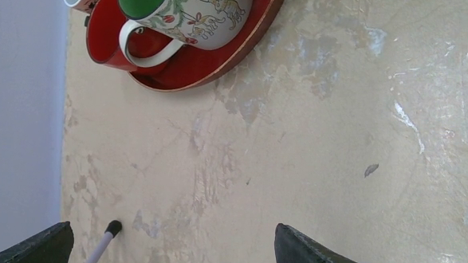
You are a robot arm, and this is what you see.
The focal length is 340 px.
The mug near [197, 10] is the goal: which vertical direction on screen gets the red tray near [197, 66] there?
up
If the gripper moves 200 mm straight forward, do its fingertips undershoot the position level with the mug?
yes
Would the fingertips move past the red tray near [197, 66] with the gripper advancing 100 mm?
no
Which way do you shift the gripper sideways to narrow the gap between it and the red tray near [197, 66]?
right
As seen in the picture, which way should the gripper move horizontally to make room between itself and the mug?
left
